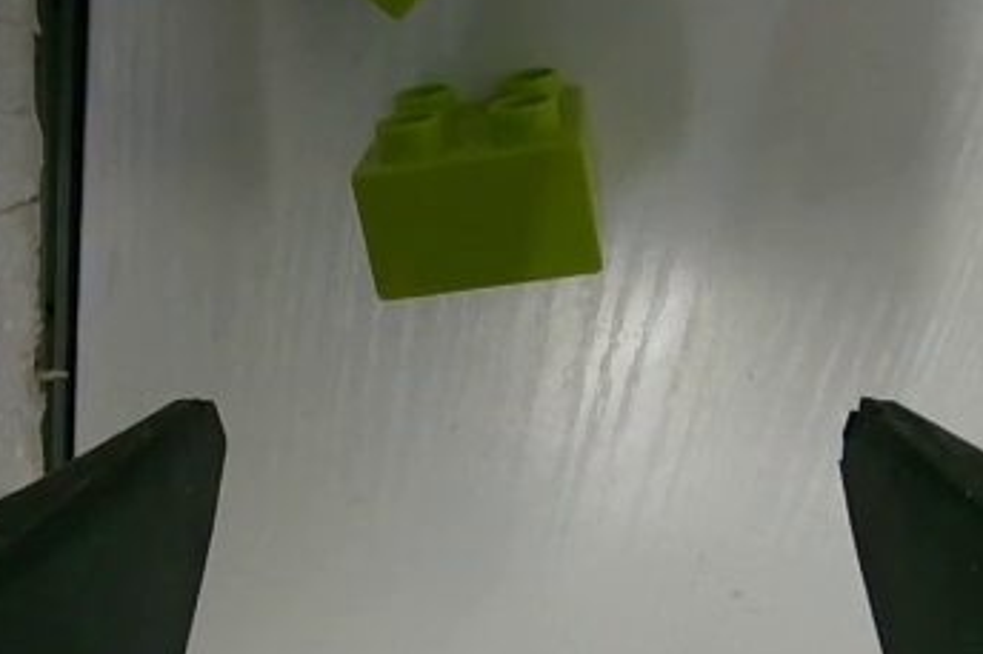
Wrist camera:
fingers to the lime brick at column 475, row 192 forward along the approach axis: 1 inch
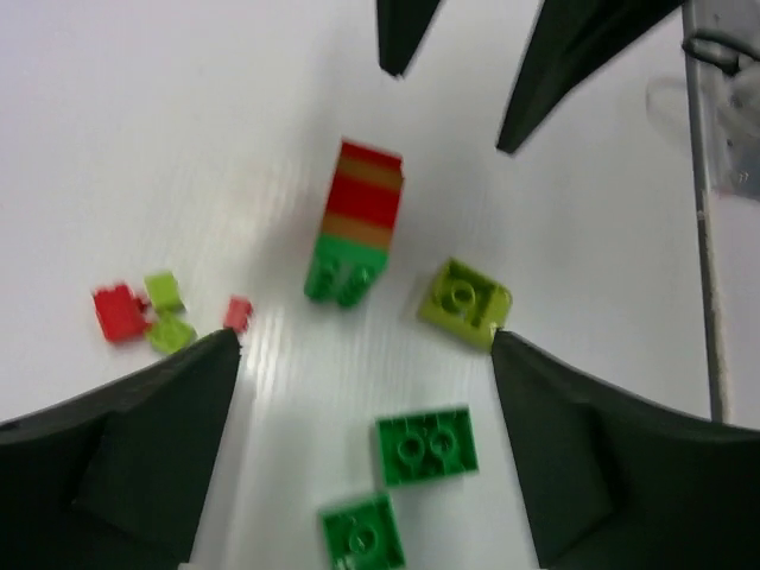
fingers to the dark green lego at column 344, row 270 forward along the approach axis: 2 inches
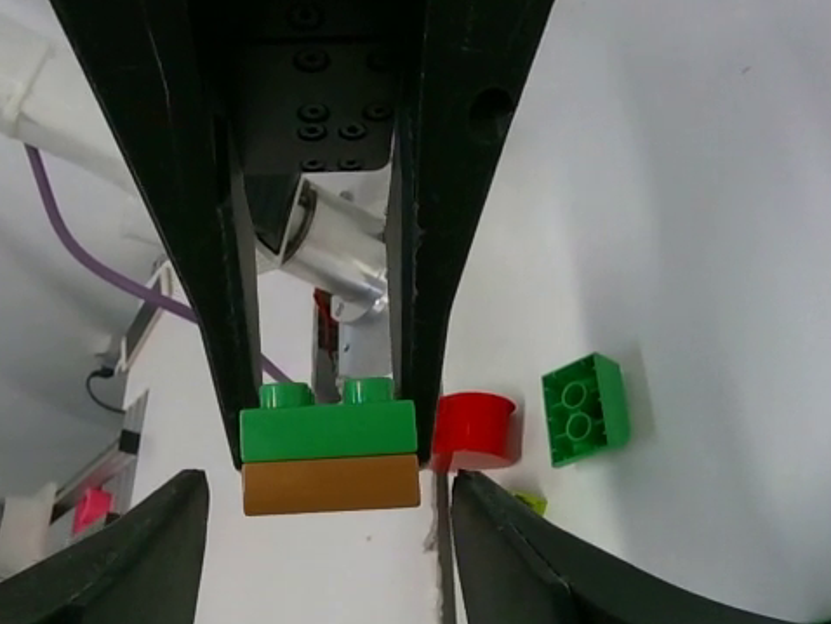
fingers to the green brick at column 585, row 391 forward along the approach axis: 5 inches
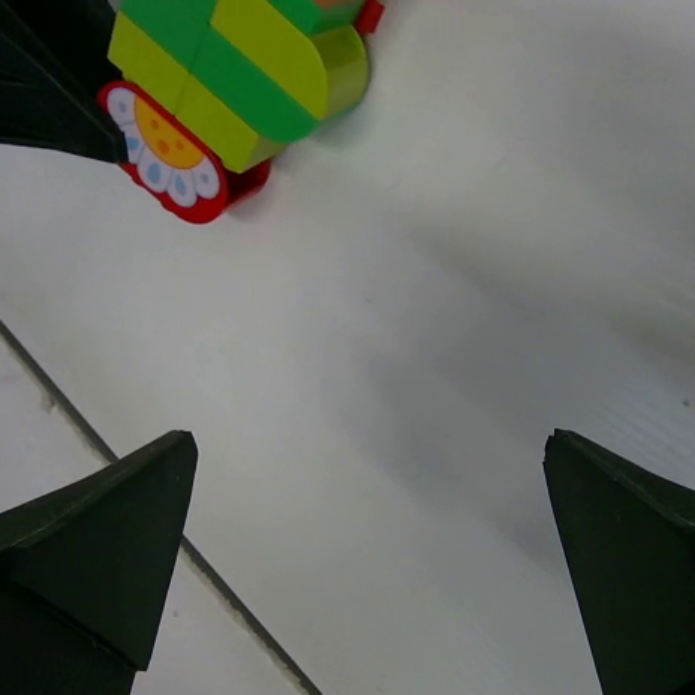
fingers to the green end brick at column 167, row 17 forward along the approach axis: 5 inches
